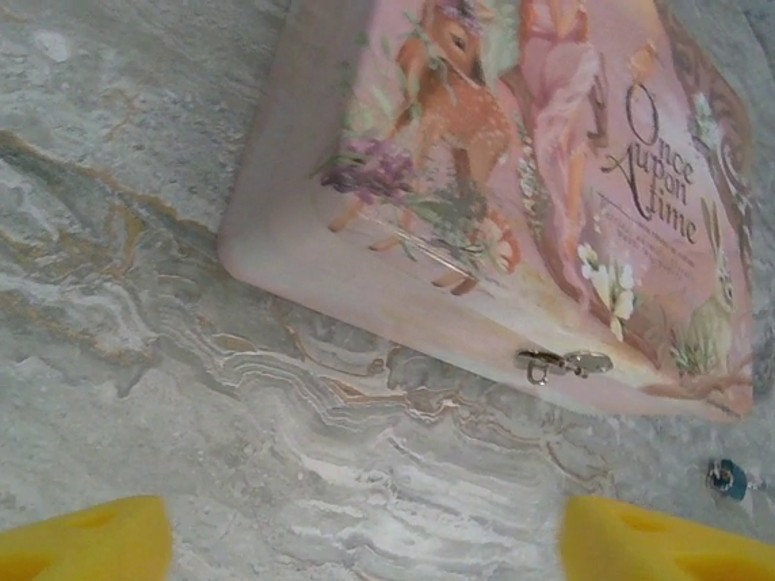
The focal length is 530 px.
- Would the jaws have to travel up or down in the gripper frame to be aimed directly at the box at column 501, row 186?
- For pointing at the box at column 501, row 186, the required vertical shift in the gripper's own frame is up.
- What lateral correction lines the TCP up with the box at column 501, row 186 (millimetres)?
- Roughly 42 mm right.
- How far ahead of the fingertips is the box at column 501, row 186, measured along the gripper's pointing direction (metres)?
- 0.095 m in the pointing direction.
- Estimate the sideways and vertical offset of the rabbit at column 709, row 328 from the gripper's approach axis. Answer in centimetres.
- The gripper should go 15.3 cm right and 3.0 cm down.
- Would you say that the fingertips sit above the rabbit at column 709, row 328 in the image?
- No.
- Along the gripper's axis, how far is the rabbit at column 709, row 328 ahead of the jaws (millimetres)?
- Looks like 143 mm.
